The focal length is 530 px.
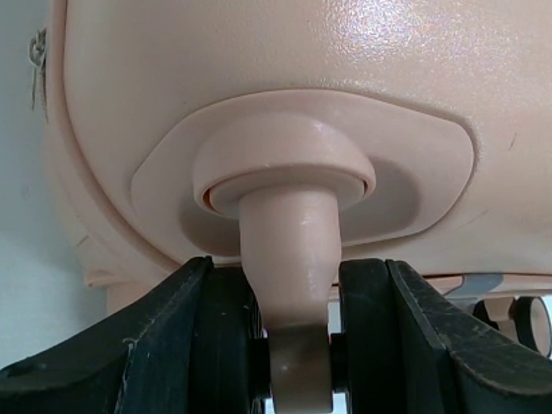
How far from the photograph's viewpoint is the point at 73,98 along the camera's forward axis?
0.132 m

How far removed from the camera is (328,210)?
0.119 m

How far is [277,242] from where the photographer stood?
0.379 ft

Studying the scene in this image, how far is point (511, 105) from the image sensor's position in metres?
0.129

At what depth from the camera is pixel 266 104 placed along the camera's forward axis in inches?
4.44

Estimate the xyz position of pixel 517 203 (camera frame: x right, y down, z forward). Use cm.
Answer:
(7.1, -0.1, 14.4)

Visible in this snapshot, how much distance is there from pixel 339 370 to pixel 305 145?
0.052 m

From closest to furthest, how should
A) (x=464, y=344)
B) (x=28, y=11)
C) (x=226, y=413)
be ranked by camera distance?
(x=464, y=344)
(x=226, y=413)
(x=28, y=11)

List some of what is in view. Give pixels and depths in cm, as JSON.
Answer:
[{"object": "twin black wheel", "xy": [230, 382], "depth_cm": 10.8}]

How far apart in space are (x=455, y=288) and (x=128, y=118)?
140mm

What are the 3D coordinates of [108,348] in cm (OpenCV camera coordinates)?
(-2.6, 2.2, 8.3)

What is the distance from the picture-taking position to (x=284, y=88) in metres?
0.111

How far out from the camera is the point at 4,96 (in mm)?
290

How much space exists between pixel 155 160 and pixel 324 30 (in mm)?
50

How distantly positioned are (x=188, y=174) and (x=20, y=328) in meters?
0.191

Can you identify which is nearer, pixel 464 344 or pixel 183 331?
pixel 464 344

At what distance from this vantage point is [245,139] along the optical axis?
0.372ft

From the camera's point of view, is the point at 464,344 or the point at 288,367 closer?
the point at 464,344
